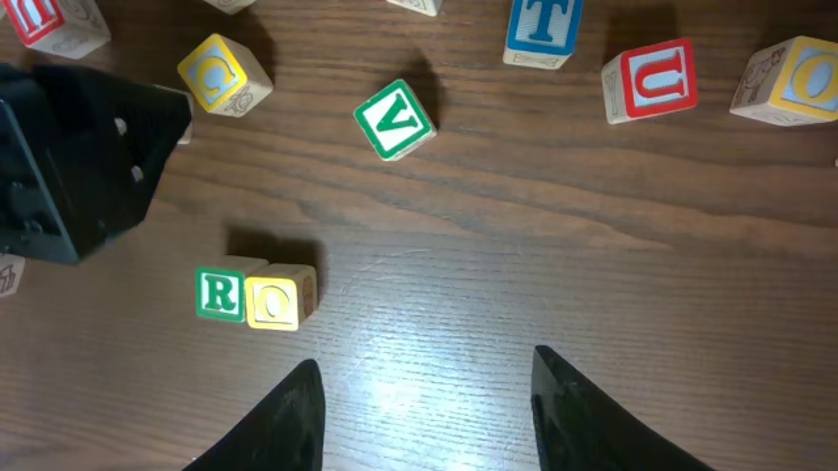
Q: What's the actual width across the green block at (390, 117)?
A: 31 mm
